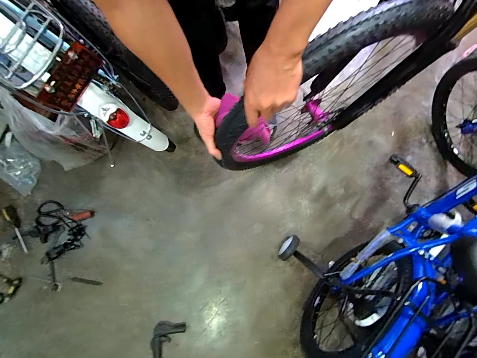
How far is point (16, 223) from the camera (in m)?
0.91
